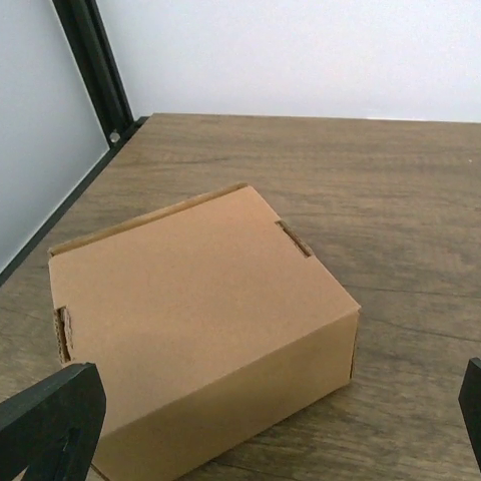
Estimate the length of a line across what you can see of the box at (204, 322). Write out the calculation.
Physical size ≈ 12.2 cm
Opposite edges: (164, 209), (245, 439)
Apparent size = √((245 − 164)² + (439 − 209)²) = 244 px
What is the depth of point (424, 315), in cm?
22.9
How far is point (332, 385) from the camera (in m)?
0.19
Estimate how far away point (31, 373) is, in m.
0.21
